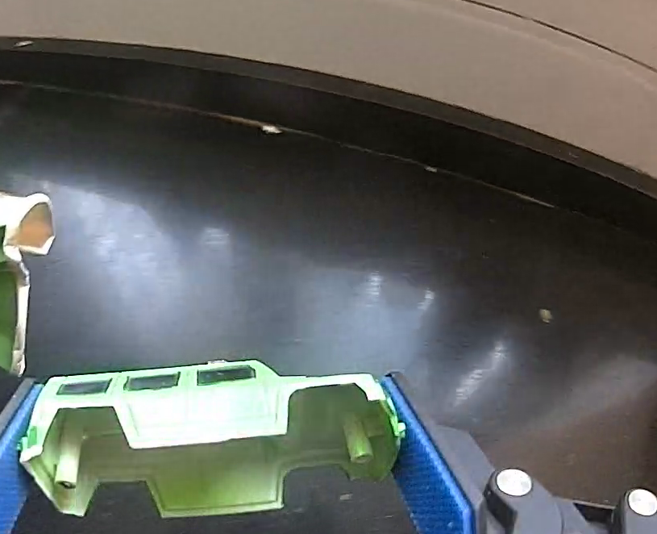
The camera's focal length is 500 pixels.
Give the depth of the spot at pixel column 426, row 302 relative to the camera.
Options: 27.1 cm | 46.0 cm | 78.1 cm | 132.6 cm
27.1 cm

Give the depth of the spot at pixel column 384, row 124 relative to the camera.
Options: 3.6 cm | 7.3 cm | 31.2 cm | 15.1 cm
31.2 cm

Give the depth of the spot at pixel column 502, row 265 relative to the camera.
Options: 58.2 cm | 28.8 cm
28.8 cm

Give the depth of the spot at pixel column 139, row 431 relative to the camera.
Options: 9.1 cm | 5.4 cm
9.1 cm

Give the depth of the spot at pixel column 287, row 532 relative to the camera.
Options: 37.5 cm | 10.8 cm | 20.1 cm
20.1 cm

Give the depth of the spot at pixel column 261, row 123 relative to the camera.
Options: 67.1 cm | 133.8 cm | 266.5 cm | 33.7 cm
33.7 cm

